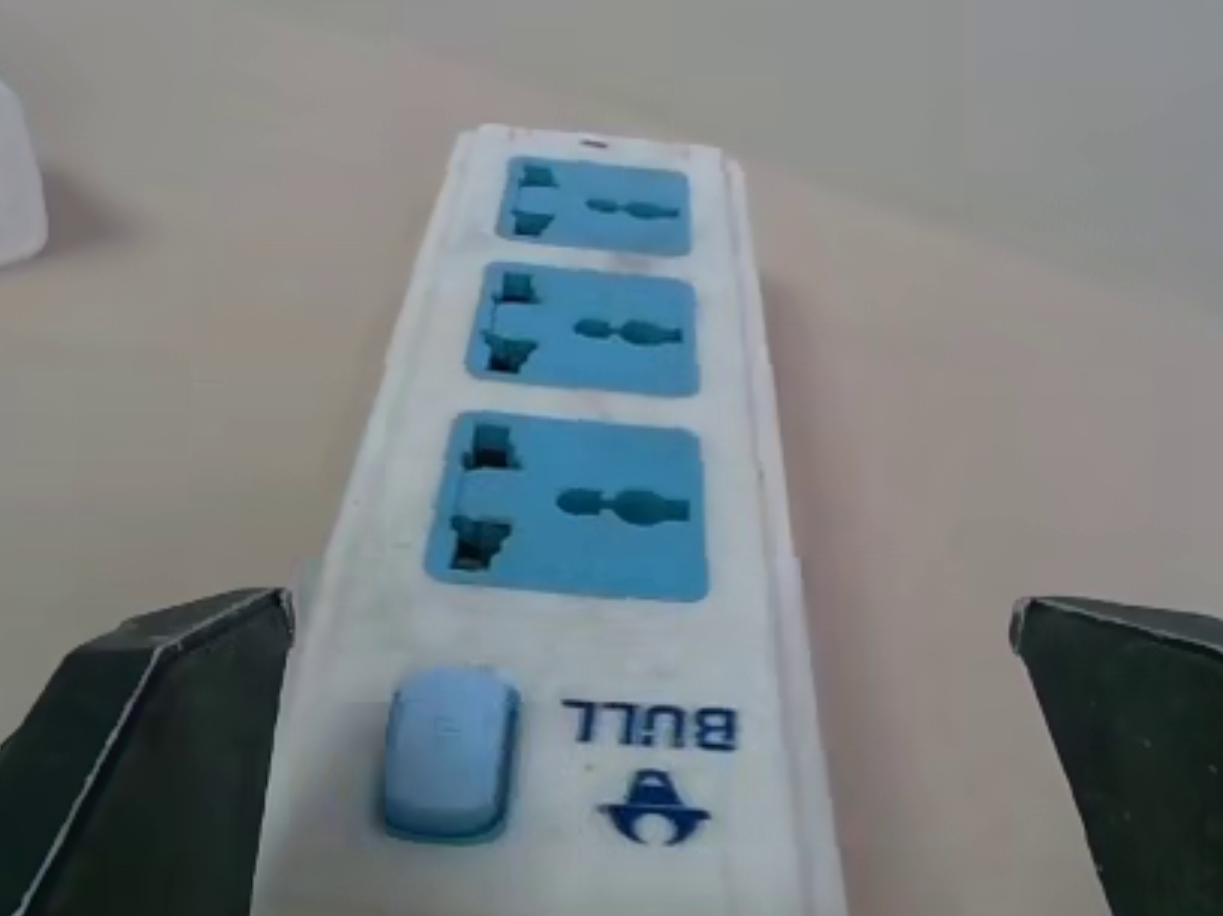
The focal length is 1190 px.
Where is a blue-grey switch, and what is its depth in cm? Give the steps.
Location: (447, 760)
Endpoints: (387, 749), (513, 761)
Size in the image = sqrt((513 - 387)^2 + (761 - 749)^2) = 127 px
Real size: about 1.2 cm
Distance = focal length * real size / size in the image = 1190 * 1.2 / 127 = 11.2 cm
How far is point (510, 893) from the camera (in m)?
0.11
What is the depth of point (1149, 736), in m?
0.08
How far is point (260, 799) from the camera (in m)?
0.10
